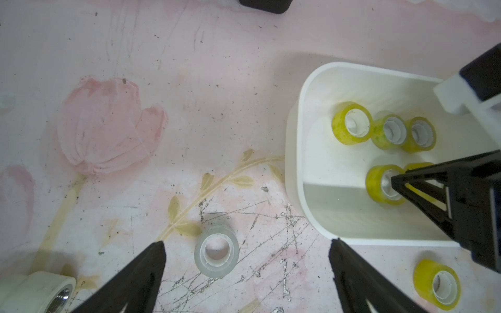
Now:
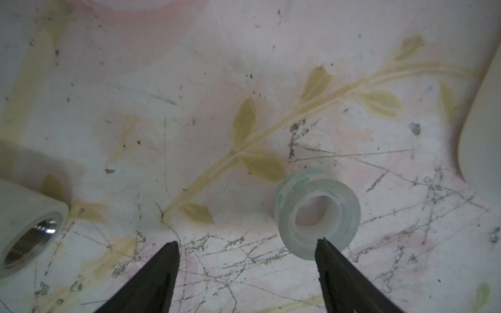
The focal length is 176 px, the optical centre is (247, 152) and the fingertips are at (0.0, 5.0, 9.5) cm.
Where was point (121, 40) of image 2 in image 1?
[109, 184]
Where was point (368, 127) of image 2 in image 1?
[240, 194]
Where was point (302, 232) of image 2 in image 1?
[215, 263]
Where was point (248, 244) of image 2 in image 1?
[187, 281]
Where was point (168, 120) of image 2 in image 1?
[133, 216]
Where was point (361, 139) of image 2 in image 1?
[238, 201]
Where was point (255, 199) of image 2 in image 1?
[186, 249]
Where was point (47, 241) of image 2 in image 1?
[63, 305]
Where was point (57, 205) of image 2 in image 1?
[70, 279]
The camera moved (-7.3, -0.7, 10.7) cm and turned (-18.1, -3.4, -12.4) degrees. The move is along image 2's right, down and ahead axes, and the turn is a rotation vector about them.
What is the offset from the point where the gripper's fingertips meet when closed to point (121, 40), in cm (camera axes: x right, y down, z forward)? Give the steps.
In image 1: (109, 184)
Lens distortion: small, but non-square pixels can throw off triangulation
Depth by eye ≈ 8.8 cm
Right of the camera ≈ -6.3 cm
Down from the camera ≈ -5.2 cm
Offset = (right, down, depth) - fingertips = (-6.3, -5.2, 8.8) - (0.0, 5.0, 9.5) = (-6.3, -10.2, -0.7) cm
Would closing now pinch that exact spot? no
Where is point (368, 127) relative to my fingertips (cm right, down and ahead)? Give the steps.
In image 1: (240, 194)
Lens distortion: small
Corrected for the turn = (240, 194) rotated by (18.1, 3.4, 12.4) degrees = (248, 137)
Parallax in x = 248 - 368 = -120 px
Pixels from centre = 248 - 247 = 1 px
Depth = (focal length * move right - pixels from centre * move ahead) / parallax = (176 * (-7.3) - 1 * 10.7) / (-120) = (-1284.8 - 10.7) / (-120) = -1295.5 / (-120) = 10.8 cm
Right of the camera = (x - centre x) * depth / focal length = (368 - 247) * 10.8 / 176 = 7.4 cm
Down from the camera = (y - centre y) * depth / focal length = (127 - 152) * 10.8 / 176 = -1.5 cm
Offset = (right, down, depth) - fingertips = (7.4, -1.5, 10.8) - (0.0, 5.0, 9.5) = (7.4, -6.5, 1.3) cm
Would closing now pinch that exact spot? no
